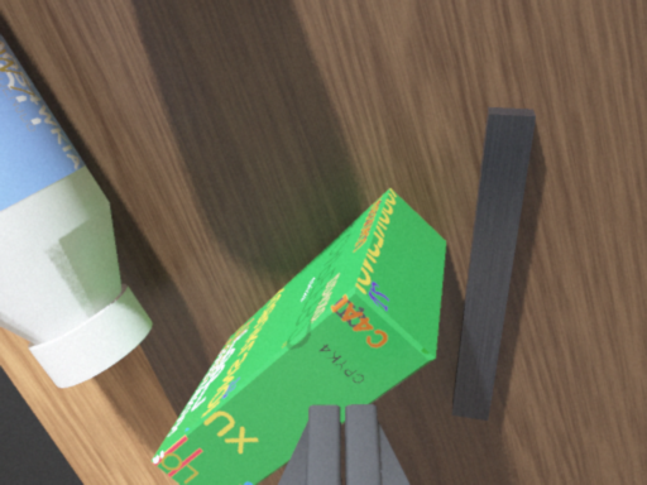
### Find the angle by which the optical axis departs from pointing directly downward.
28 degrees.

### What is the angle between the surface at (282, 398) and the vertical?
90 degrees.

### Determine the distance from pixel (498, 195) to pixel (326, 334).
5.7 cm.

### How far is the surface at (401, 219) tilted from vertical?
0 degrees.

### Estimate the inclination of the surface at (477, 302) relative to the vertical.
90 degrees.

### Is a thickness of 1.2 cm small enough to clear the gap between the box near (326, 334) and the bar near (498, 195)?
No.

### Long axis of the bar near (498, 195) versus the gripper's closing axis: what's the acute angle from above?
89 degrees.

